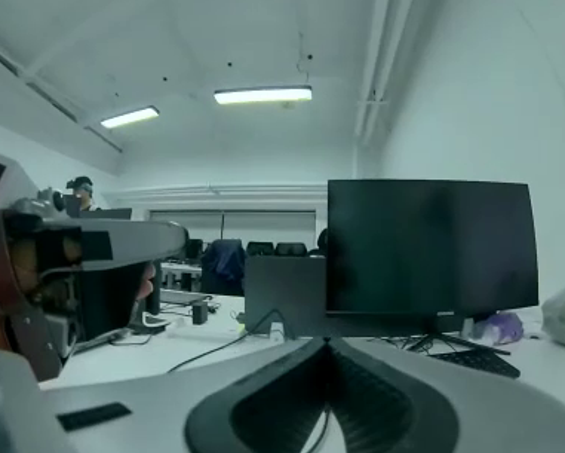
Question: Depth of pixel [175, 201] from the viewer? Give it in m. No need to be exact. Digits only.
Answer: 4.4

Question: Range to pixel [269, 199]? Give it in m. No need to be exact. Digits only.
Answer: 3.9

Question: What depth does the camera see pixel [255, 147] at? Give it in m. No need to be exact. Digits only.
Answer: 3.8

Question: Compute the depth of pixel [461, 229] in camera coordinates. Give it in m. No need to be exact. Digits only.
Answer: 0.5

